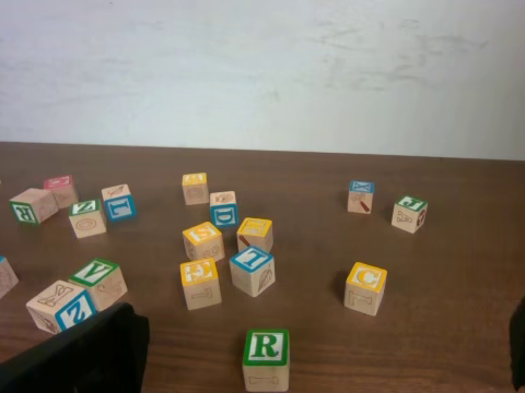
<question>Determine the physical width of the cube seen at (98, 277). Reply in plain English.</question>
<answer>To fit around the cube seen at (98, 277), the fingers should spread 1.6 inches.</answer>
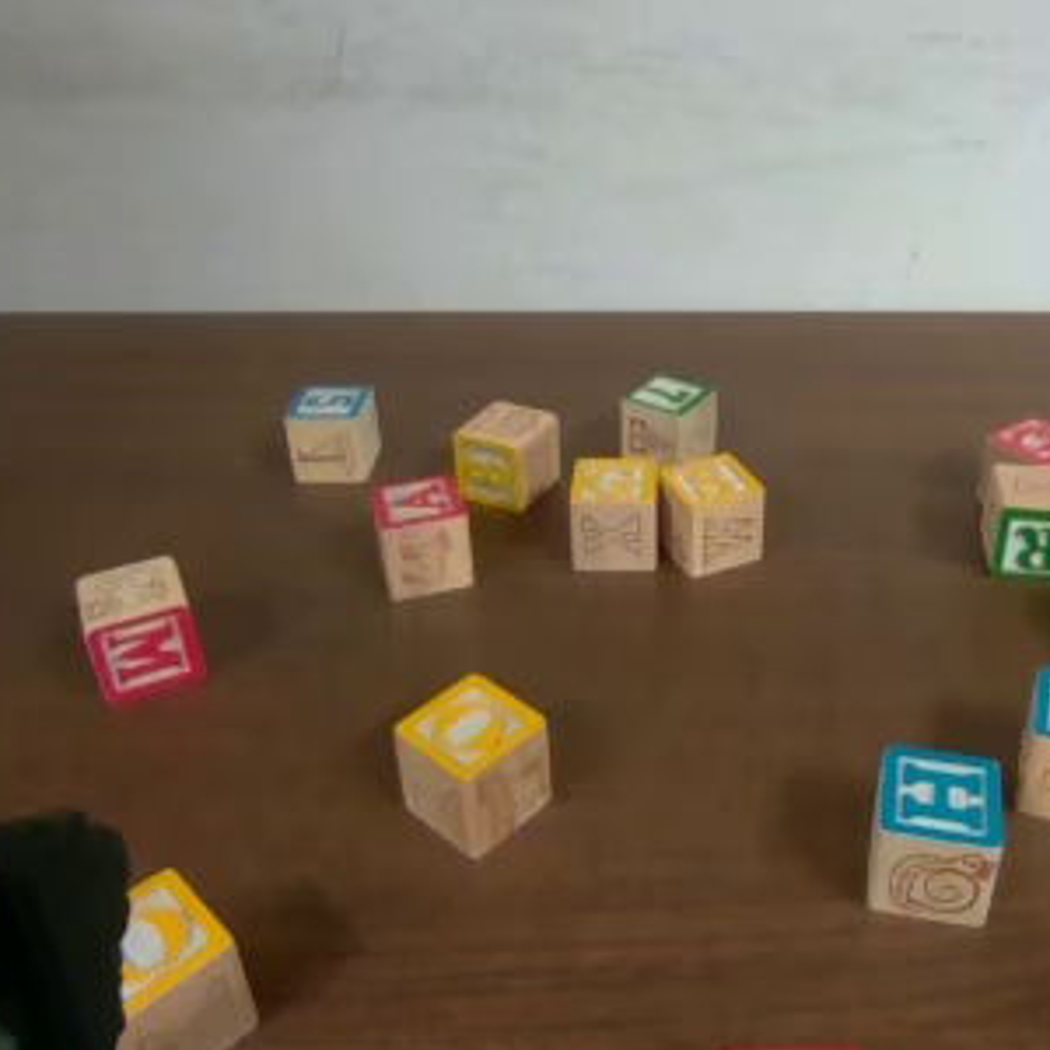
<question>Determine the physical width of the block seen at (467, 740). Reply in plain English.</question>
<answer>To fit around the block seen at (467, 740), the fingers should spread 1.6 inches.</answer>
